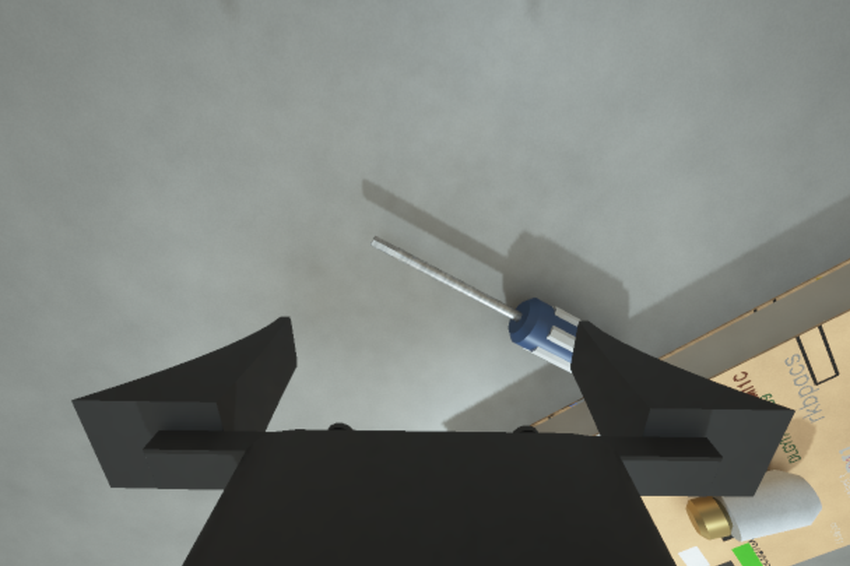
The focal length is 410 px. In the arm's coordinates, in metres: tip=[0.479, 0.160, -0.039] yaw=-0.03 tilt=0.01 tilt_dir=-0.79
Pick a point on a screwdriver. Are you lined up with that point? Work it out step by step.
Screwdriver: at (527, 320)
Going straight down, the gripper lands at: (434, 269)
Gap right in the picture ≈ 0.037 m
Gap up in the picture ≈ -0.014 m
Picture right, in the arm's axes = (cos(yaw), sin(yaw)) = (cos(-0.03), sin(-0.03)) = (1.000, -0.030)
Picture up, in the arm's axes = (-sin(yaw), cos(yaw)) = (0.030, 1.000)
Move = gap right * picture right + gap up * picture up = 0.037 * (1.000, -0.030) + (-0.014) * (0.030, 1.000) = (0.037, -0.015) m
Goal = tip + move = (0.479, 0.160) + (0.037, -0.015) = (0.516, 0.145) m
Length of the move = sqrt(0.037^2 + (-0.015)^2) = 0.040 m
Lined up (within 0.02 m)? 0.040 >= 0.02, so no
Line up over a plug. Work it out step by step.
Plug: at (758, 513)
Going straight down, the gripper lands at: (434, 269)
Gap right in the picture ≈ 0.140 m
Gap up in the picture ≈ -0.093 m
Picture right, in the arm's axes = (cos(yaw), sin(yaw)) = (cos(-0.03), sin(-0.03)) = (1.000, -0.030)
Picture up, in the arm's axes = (-sin(yaw), cos(yaw)) = (0.030, 1.000)
Move = gap right * picture right + gap up * picture up = 0.140 * (1.000, -0.030) + (-0.093) * (0.030, 1.000) = (0.137, -0.097) m
Goal = tip + move = (0.479, 0.160) + (0.137, -0.097) = (0.616, 0.063) m
Length of the move = sqrt(0.137^2 + (-0.097)^2) = 0.168 m
Already lined up (within 0.02 m)? 0.168 >= 0.02, so no
